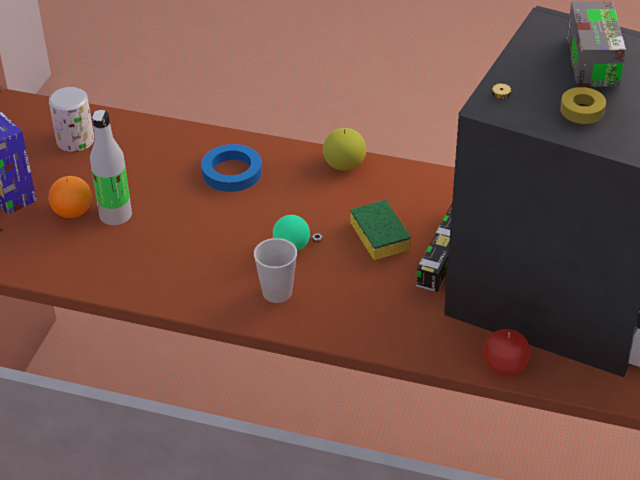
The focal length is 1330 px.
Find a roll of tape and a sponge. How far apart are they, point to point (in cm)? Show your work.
Roll of tape: at (233, 180), depth: about 250.4 cm
Sponge: at (380, 229), depth: about 238.3 cm
Gap across the image: about 28.7 cm
Depth gap = 250.4 - 238.3 = 12.1 cm
Straight-line distance = sqrt(gap across the image^2 + depth gap^2) = sqrt(28.7^2 + 12.1^2) = 31.1 cm
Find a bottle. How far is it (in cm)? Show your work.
Position in the image: (109, 173)
Edges: (92, 169), (124, 165)
Size in the image = sqrt((124 - 92)^2 + (169 - 165)^2) = 32 px
Real size: about 5.7 cm
Distance from the camera = focal length * real size / size in the image = 1330 * 5.7 / 32 = 236.9 cm
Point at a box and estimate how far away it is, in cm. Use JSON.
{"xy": [595, 44], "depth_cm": 199.3}
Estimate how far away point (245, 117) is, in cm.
384.2
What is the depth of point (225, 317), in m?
2.274
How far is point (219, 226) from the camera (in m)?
2.445
